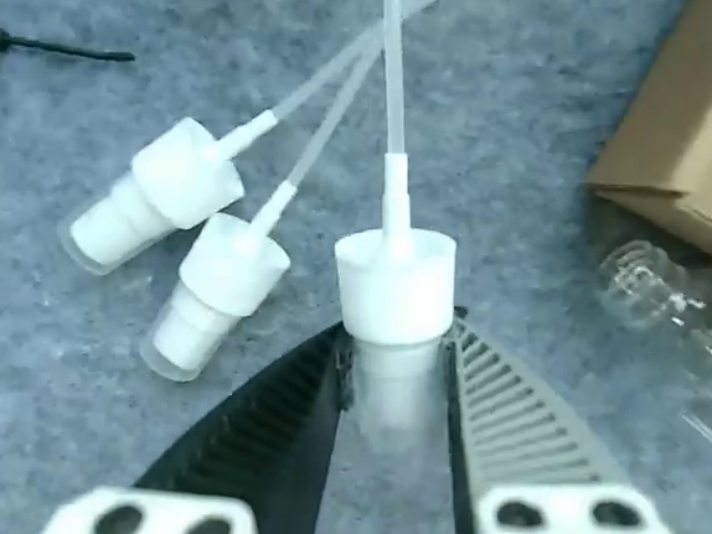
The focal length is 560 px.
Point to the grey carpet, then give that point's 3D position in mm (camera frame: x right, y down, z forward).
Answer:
(86,367), at (-75, 28, 159)

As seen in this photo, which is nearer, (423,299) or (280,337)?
(423,299)

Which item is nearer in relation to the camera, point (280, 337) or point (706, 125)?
point (706, 125)

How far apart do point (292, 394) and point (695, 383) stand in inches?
4.73

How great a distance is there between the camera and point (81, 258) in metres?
0.154

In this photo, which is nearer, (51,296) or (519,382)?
(519,382)

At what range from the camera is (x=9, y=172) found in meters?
0.150

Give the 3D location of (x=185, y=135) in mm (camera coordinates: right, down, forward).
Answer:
(-40, -31, 131)

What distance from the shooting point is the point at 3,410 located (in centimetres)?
16.2

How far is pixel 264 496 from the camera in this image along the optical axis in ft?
0.277

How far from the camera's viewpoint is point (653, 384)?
0.519 ft

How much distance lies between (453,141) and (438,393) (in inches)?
2.60

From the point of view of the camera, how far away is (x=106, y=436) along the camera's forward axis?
16.3cm

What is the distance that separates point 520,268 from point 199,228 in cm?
8.8

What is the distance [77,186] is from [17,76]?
0.102ft

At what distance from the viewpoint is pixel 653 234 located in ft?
0.496

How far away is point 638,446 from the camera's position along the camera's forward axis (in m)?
0.162

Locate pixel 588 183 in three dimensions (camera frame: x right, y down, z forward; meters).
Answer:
(0.061, -0.022, 0.145)
